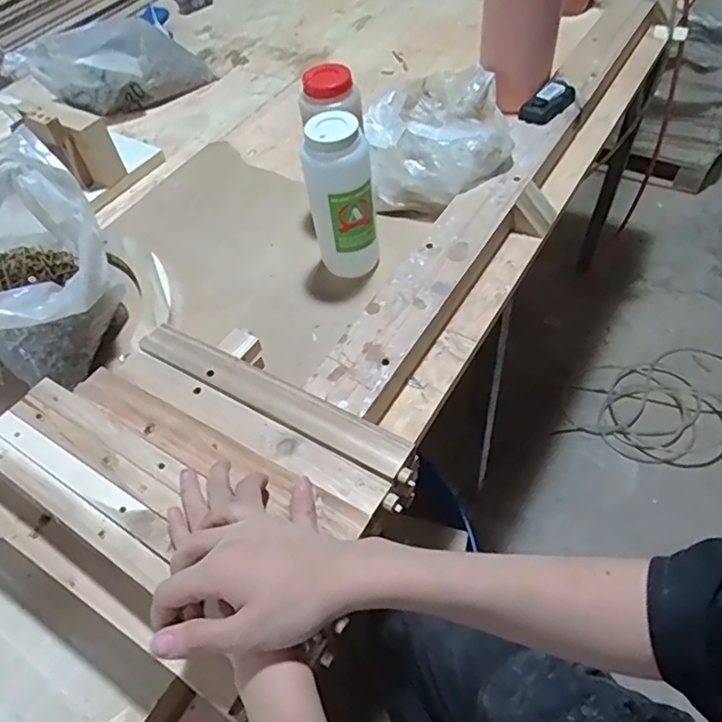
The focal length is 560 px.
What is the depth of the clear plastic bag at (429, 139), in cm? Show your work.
Edge pixels: (367, 139), (512, 140)
Real size ≈ 23.2 cm
Size in the image = √((512 - 367)² + (140 - 139)²) = 145 px
Distance = focal length × real size / size in the image = 560 × 23.2 / 145 = 89.6 cm
